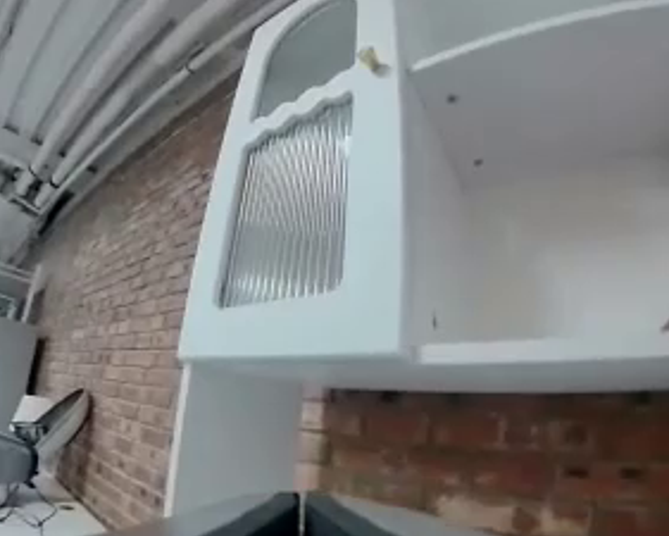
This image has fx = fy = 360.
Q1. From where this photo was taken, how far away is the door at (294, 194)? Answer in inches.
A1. 16.0 in

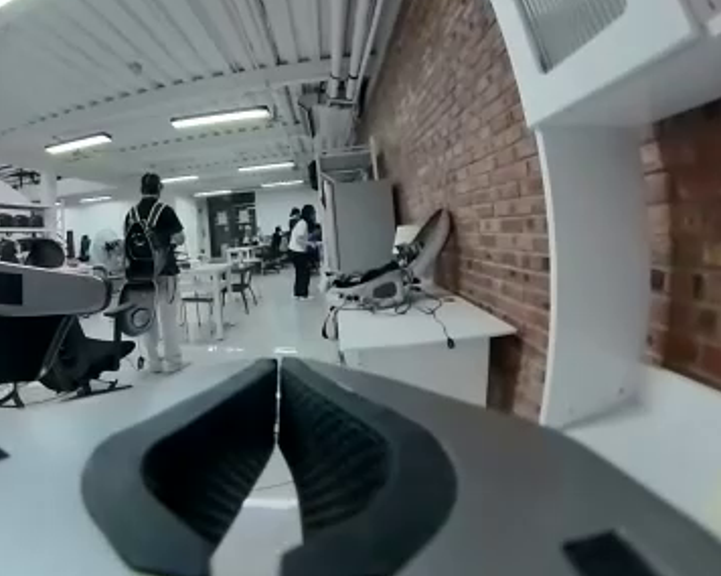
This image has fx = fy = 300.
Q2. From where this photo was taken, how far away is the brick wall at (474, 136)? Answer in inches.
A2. 45.9 in

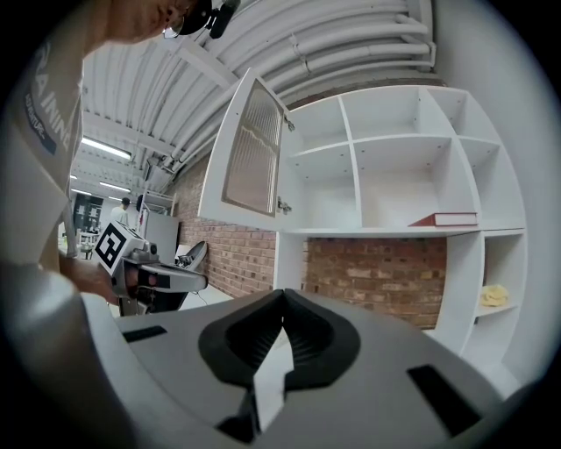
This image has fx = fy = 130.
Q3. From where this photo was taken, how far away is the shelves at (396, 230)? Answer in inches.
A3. 11.9 in

